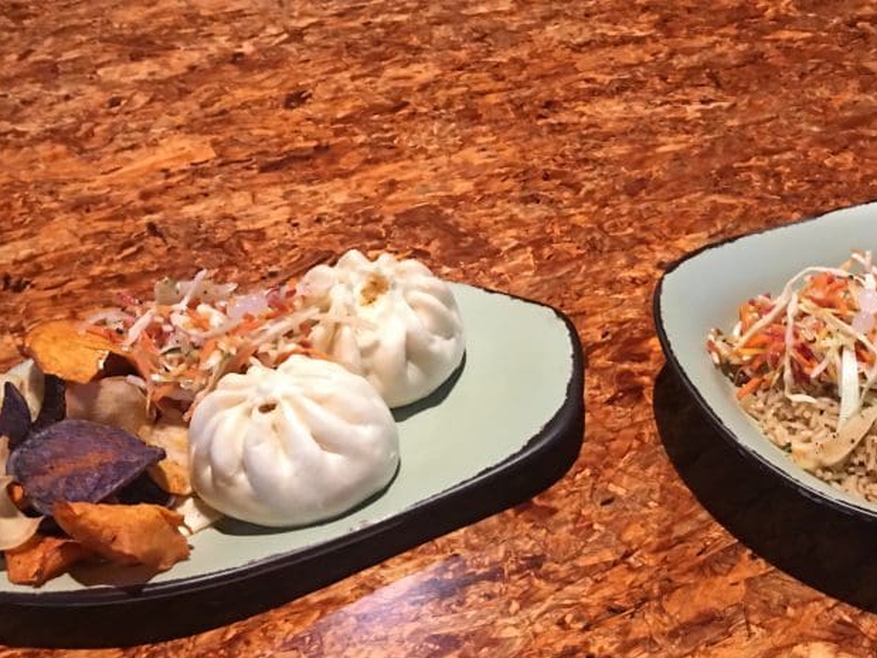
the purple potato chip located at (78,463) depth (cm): 52
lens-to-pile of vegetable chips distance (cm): 52
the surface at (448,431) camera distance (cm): 59
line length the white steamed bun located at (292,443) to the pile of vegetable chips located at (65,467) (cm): 8
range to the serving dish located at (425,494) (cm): 55
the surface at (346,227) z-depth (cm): 76
